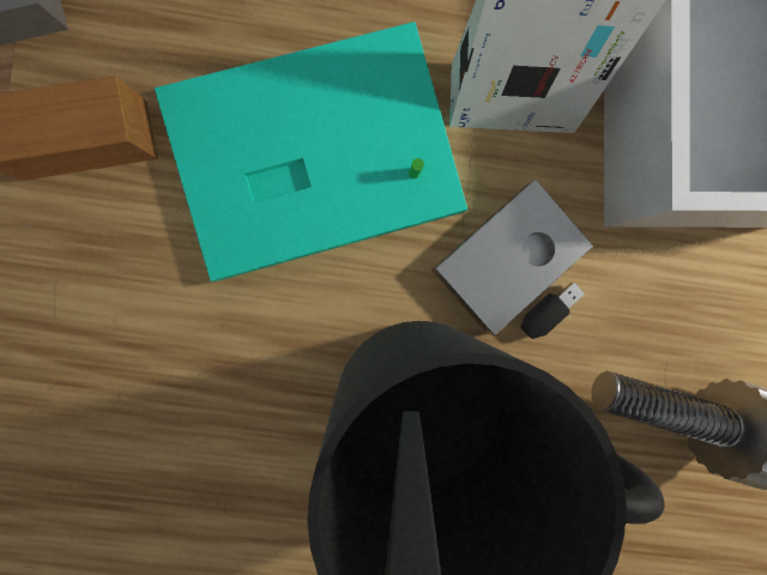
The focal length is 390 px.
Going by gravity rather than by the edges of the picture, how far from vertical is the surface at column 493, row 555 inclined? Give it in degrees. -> about 0 deg
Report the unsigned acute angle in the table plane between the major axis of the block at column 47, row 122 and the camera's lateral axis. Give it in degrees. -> about 10 deg
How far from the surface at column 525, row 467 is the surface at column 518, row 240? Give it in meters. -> about 0.11 meters
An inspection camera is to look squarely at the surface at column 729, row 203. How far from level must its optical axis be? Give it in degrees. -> about 90 deg
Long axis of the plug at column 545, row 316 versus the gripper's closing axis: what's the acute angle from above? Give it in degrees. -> about 43 deg
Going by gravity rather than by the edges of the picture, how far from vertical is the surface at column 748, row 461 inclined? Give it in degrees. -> about 0 deg
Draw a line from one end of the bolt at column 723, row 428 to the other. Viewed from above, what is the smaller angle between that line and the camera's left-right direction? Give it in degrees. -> about 17 deg
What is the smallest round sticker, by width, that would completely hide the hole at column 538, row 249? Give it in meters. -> about 0.02 meters
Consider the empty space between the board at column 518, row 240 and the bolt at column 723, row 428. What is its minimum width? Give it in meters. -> about 0.05 meters
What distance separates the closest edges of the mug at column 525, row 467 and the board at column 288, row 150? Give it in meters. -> about 0.05 meters
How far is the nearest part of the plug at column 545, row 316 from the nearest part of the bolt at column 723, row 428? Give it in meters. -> about 0.03 meters
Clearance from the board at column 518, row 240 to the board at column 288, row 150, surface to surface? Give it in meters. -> about 0.01 meters
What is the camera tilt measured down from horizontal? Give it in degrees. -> about 87 deg
